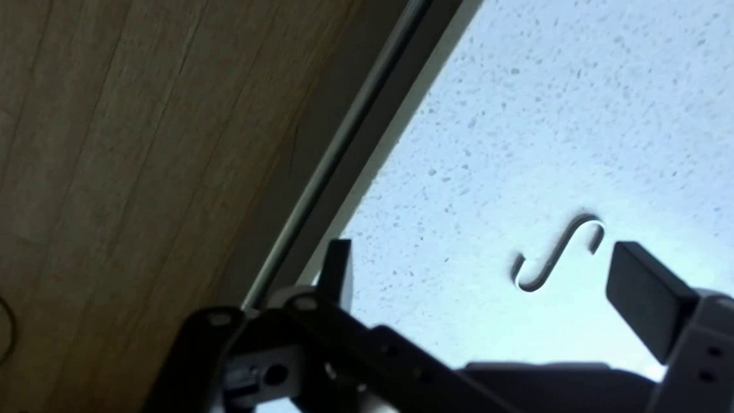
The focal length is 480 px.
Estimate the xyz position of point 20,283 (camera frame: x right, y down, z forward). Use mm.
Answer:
(-948, 213, 1359)

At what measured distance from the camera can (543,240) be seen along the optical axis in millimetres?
320

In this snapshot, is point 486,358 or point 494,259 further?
point 486,358

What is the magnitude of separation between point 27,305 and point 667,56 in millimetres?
1632

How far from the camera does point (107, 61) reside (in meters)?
1.121

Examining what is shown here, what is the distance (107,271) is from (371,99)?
1282mm

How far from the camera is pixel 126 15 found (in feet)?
3.543

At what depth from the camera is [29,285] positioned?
4.477 feet

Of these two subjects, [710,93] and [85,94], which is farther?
[85,94]

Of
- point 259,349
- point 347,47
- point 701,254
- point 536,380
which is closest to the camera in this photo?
point 536,380

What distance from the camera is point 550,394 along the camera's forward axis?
86 millimetres

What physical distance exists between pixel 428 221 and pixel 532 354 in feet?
0.505

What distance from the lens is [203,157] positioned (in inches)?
49.14

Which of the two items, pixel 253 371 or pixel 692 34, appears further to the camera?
pixel 692 34

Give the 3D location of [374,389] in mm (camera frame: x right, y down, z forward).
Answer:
(1, 33, 85)

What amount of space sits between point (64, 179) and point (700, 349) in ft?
4.646

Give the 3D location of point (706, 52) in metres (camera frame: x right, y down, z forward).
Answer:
(0.201, -0.092, 0.274)

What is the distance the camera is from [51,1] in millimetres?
1056

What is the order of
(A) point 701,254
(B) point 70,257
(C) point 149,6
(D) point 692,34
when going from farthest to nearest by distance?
(B) point 70,257, (C) point 149,6, (A) point 701,254, (D) point 692,34

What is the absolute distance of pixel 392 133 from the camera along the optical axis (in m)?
0.290

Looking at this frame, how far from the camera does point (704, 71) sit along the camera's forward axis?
0.279 metres

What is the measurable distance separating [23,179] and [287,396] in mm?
1391

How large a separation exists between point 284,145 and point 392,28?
3.140 ft
